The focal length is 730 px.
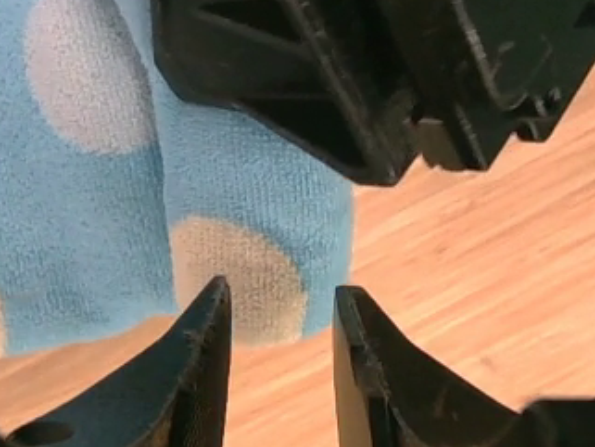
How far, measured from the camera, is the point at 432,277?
9.51 inches

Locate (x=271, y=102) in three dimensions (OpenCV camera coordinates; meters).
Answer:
(-0.005, -0.024, 0.144)

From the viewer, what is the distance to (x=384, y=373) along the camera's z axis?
0.097 m

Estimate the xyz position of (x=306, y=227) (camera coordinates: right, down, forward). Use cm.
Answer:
(0.2, 0.1, 18.5)

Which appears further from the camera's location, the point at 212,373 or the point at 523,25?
the point at 212,373

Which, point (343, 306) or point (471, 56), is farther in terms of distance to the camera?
point (343, 306)

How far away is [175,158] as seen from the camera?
181mm

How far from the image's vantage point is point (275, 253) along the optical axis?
18.9 cm

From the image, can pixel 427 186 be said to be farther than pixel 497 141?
Yes

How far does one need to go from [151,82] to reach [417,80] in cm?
10.6

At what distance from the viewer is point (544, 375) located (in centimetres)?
26.2

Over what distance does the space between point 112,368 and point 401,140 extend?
0.160m

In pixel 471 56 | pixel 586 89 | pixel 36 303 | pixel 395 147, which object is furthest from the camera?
pixel 586 89

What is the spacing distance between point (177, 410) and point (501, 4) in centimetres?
6.0

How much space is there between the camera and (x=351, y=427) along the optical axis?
0.108 m

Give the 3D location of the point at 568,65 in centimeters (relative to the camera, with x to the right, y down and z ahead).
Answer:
(3.8, -2.2, 10.2)

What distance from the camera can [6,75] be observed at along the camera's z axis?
0.608ft

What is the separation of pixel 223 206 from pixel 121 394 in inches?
3.81

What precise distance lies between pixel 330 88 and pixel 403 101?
0.012 metres

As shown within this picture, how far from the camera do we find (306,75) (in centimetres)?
13.2

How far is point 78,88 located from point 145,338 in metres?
0.086

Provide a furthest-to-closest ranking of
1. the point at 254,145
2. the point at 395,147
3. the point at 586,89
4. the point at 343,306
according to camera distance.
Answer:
the point at 586,89 > the point at 254,145 > the point at 343,306 > the point at 395,147

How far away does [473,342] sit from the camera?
9.96 inches
